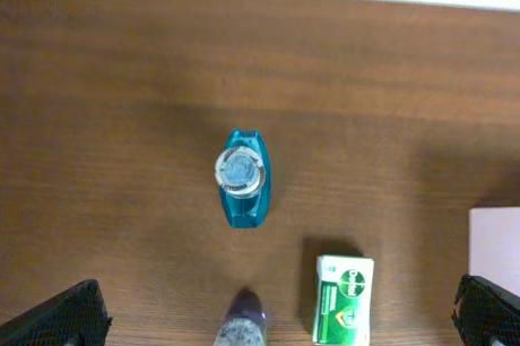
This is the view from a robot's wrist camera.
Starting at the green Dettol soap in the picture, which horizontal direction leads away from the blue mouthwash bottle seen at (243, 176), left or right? Right.
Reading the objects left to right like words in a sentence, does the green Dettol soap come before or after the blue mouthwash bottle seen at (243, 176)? After.
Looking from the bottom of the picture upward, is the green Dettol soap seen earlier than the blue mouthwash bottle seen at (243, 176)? Yes.
